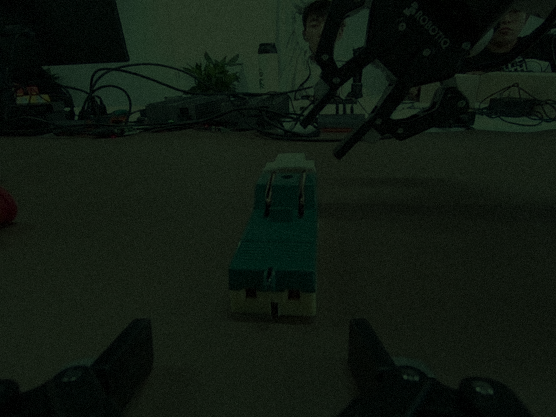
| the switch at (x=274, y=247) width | 43 mm |
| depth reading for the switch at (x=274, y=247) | 182 mm |
